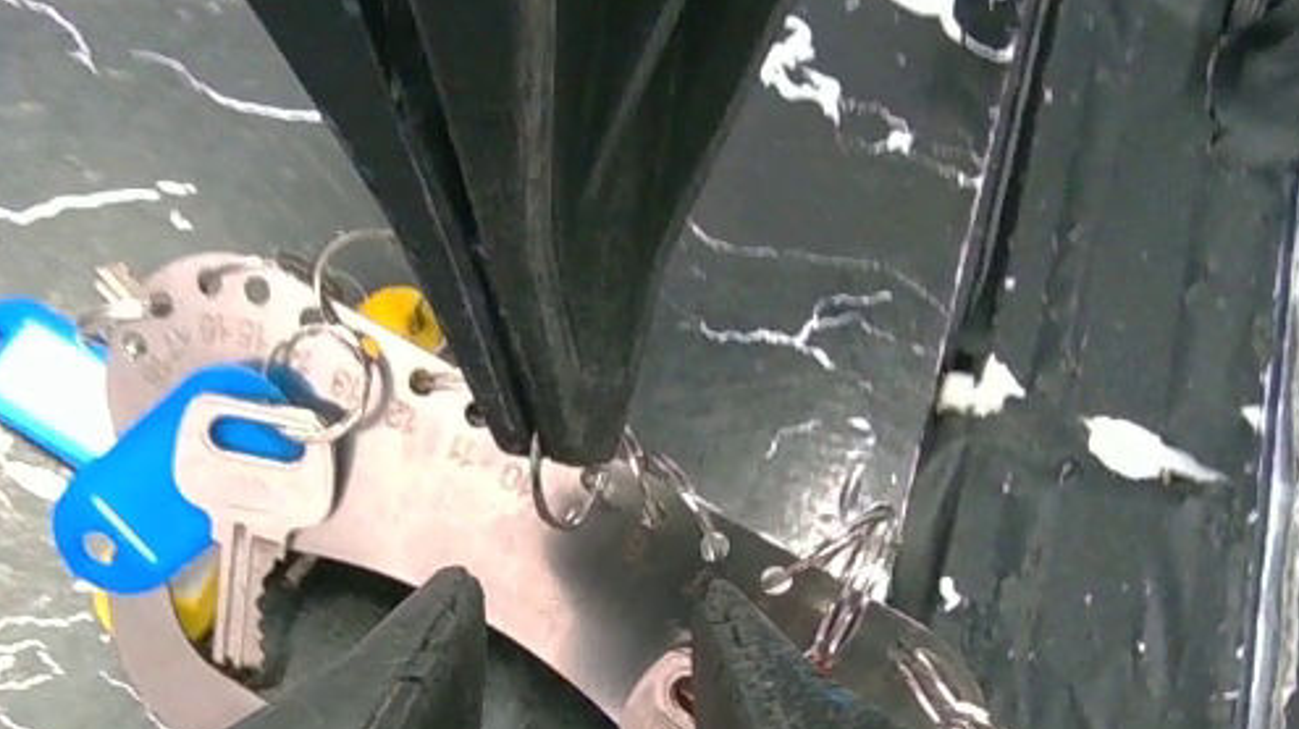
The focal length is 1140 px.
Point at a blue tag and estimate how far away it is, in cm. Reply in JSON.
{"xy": [22, 357], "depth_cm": 20.5}
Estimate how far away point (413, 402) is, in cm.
17.4
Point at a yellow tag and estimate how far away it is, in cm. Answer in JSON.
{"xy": [394, 308], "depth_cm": 18.0}
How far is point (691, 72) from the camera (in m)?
0.142
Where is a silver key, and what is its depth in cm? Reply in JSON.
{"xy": [263, 496], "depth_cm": 17.4}
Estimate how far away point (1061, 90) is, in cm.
26.5
